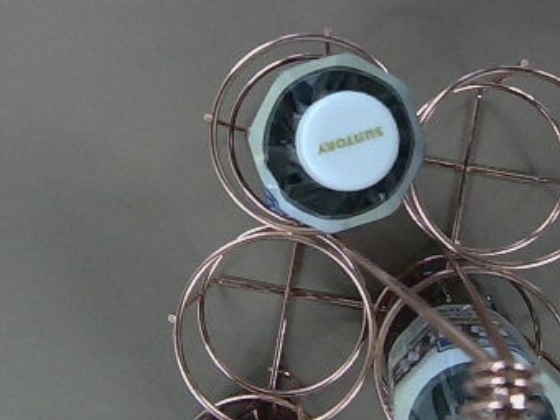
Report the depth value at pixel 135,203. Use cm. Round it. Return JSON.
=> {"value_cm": 45}
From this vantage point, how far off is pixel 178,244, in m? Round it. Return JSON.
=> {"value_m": 0.45}
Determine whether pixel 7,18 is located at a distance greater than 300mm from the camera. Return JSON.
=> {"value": true}
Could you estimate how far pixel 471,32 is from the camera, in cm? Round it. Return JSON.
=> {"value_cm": 43}
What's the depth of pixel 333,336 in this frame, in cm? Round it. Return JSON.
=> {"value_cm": 45}
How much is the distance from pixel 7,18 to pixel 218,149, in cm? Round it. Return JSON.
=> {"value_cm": 15}
